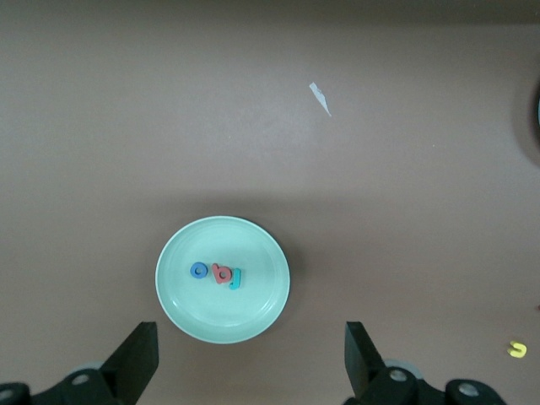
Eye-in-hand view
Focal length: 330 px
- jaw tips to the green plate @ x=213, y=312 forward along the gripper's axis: 339 mm
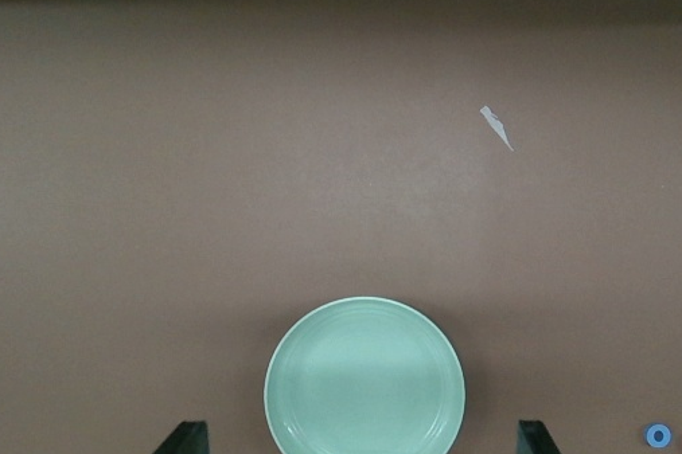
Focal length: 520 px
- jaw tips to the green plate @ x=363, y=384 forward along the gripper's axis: 364 mm
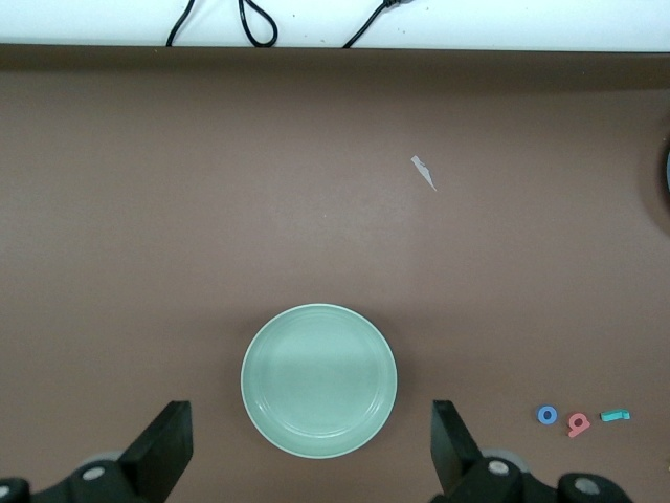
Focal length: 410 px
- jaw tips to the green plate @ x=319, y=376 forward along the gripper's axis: 364 mm
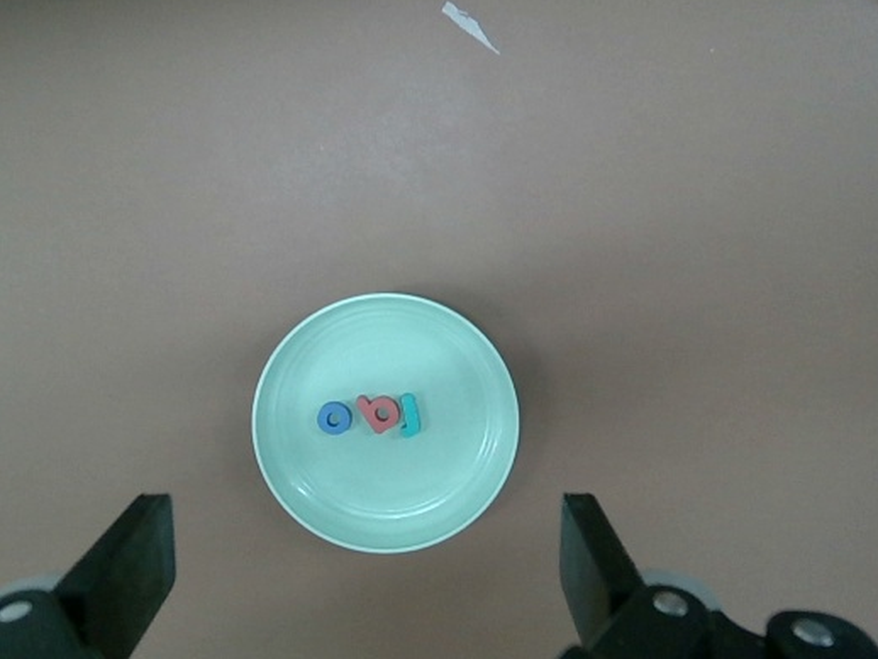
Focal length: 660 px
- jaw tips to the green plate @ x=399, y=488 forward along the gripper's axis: 338 mm
